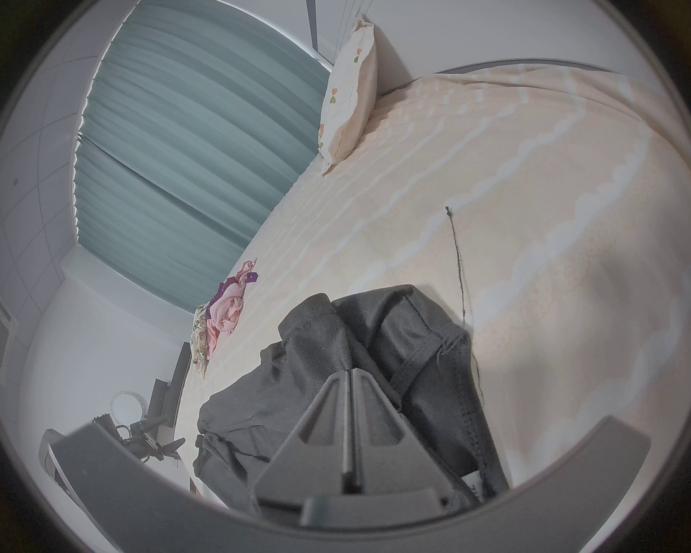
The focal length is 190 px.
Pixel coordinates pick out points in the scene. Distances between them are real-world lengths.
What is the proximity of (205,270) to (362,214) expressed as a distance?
87.02 inches

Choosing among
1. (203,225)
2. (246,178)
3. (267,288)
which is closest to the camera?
(267,288)

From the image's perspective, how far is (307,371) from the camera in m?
0.103

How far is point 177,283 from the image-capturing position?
1846mm

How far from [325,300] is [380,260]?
0.222 feet

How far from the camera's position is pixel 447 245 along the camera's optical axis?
4.82 inches

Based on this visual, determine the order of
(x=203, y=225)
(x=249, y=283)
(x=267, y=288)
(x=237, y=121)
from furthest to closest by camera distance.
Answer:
(x=203, y=225), (x=237, y=121), (x=249, y=283), (x=267, y=288)

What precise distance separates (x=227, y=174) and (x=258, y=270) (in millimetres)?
1258

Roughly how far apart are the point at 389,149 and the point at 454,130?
121mm

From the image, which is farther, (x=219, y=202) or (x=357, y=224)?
(x=219, y=202)

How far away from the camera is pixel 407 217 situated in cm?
16.9

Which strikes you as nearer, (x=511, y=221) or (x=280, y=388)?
(x=511, y=221)

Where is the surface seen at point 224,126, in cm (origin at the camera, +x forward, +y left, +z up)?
(98.1, 88.4, 110.3)

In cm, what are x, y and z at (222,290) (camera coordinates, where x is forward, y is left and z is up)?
(57.7, 42.3, -4.9)

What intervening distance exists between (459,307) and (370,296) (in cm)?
5.6

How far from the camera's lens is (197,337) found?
588mm

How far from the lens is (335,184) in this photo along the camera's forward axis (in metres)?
0.380

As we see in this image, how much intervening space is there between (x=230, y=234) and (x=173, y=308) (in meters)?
1.746

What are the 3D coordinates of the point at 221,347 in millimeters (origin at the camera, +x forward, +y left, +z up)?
(508, 394, -225)

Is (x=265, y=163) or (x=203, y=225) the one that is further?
(x=203, y=225)

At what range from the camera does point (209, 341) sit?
24.02 inches

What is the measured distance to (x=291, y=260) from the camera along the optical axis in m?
0.350

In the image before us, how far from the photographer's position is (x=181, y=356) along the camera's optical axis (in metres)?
1.814
